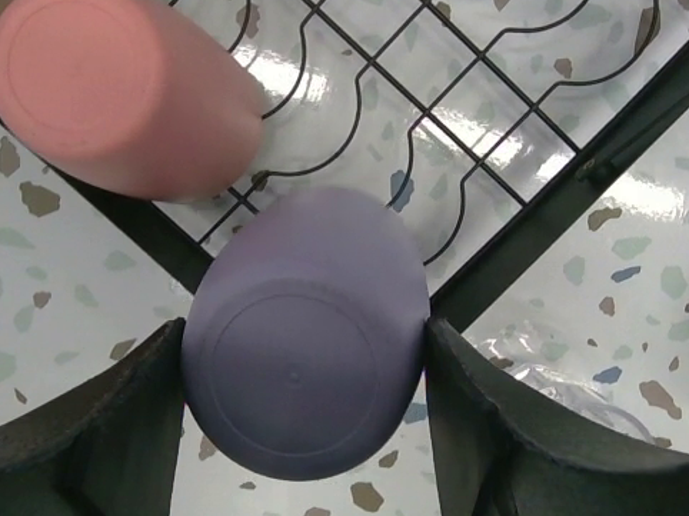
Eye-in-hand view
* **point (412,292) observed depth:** 0.139 m.
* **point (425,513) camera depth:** 0.325 m.
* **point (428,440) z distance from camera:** 0.317 m.
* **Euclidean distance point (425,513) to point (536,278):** 0.150 m.
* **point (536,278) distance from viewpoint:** 0.300 m.
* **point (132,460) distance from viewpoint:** 0.102 m.
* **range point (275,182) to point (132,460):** 0.205 m.
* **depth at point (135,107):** 0.155 m.
